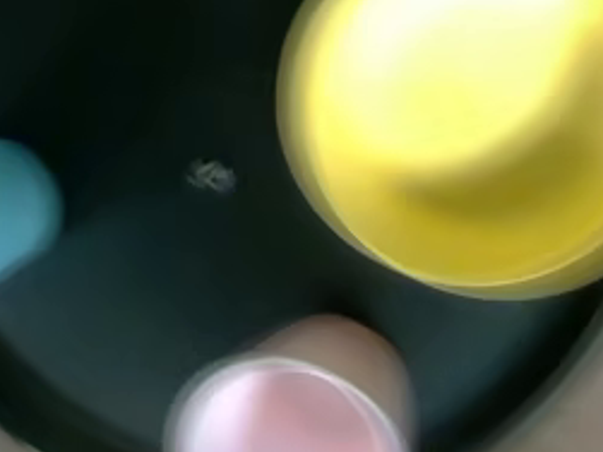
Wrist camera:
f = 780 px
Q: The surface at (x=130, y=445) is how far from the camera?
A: around 37.1 cm
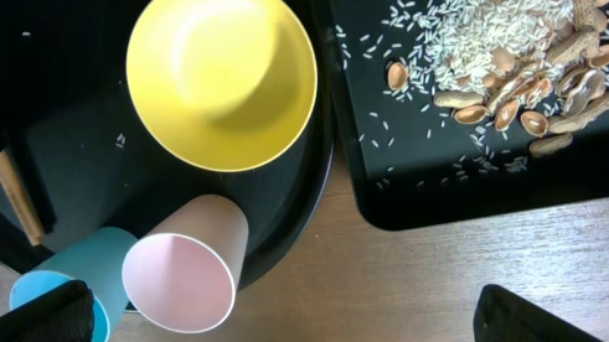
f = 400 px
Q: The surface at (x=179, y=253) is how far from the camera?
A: around 29.2 cm
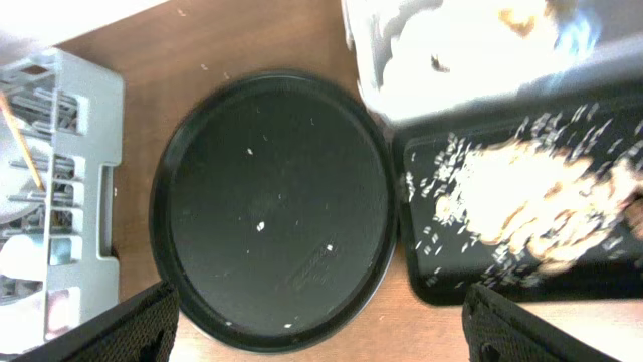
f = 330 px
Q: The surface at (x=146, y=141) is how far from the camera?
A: around 54.0 cm
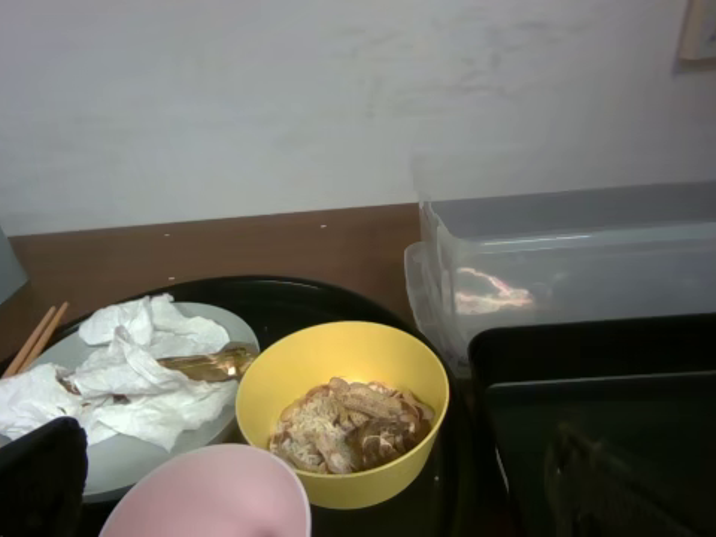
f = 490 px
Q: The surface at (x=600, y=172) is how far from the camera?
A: around 61.3 cm
